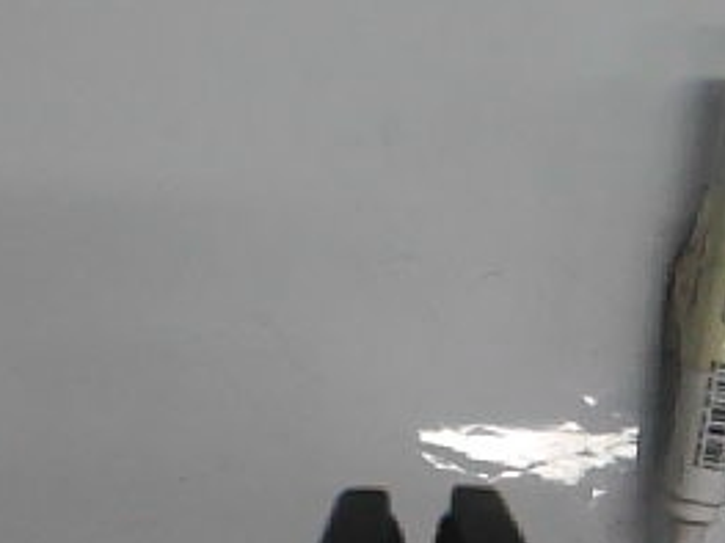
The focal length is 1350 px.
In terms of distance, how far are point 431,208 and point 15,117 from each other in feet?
0.330

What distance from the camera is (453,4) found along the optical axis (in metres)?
0.327

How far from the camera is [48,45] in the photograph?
32.4 centimetres

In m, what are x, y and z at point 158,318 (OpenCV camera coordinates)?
(-0.048, 0.011, 0.323)

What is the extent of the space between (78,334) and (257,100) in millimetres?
69

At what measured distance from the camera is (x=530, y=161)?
1.072 feet

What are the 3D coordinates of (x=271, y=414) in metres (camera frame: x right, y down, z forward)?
(-0.021, 0.034, 0.323)

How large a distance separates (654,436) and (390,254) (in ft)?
0.252

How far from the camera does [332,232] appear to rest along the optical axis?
0.325 metres

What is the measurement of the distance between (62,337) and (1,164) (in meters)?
0.043

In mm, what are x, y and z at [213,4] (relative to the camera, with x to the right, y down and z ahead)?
(-36, -64, 325)

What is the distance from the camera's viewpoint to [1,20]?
0.324m

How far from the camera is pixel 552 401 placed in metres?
0.325

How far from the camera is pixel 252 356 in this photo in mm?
323

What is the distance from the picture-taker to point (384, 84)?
326 mm

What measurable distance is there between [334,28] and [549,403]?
104 mm

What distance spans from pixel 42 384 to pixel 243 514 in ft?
0.182

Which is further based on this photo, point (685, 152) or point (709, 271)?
point (685, 152)

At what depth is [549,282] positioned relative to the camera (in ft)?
1.069

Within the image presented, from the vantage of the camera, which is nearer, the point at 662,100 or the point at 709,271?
the point at 709,271
